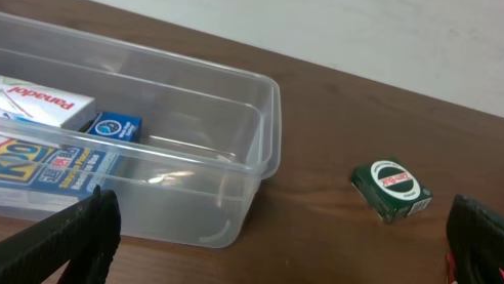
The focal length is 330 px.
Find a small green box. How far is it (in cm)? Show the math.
Position in the image: (399, 197)
Edges: (372, 164), (412, 213)
Apparent size = √((412 - 372)² + (213 - 164)²) = 63 px
Real size ≈ 6.2 cm
Distance from the camera = focal length · real size / apparent size = 330 · 6.2 / 63 = 32.5 cm
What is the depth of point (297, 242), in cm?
28.8
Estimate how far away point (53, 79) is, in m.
0.319
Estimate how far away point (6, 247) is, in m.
0.063
